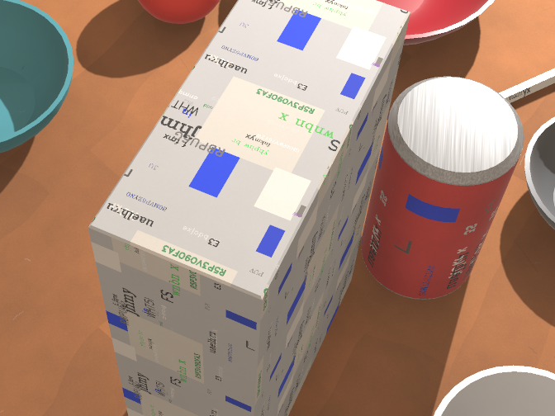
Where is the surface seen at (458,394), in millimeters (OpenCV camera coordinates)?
(83, 85, 455)

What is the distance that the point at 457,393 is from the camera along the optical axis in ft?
1.487

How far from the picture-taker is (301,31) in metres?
0.380

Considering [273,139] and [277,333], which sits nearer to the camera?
[273,139]

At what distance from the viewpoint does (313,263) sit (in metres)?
0.396

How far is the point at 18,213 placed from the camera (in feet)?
1.916

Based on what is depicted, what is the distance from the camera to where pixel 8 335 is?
54.1cm

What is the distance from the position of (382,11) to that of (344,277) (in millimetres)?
182

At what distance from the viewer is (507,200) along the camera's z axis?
605 millimetres

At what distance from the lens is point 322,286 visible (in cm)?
45.3

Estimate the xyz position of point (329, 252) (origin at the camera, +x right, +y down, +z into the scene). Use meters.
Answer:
(0.022, 0.019, 0.429)

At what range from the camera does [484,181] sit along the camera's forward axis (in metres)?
0.466

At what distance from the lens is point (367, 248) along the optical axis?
55.8cm

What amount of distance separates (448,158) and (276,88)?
13.3 cm

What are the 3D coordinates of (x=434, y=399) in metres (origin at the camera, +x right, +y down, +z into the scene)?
(0.084, 0.102, 0.532)

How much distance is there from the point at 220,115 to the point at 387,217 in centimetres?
18.1

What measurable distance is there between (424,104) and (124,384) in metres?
0.195

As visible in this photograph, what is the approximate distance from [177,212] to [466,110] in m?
0.203

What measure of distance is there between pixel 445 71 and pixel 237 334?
364 mm
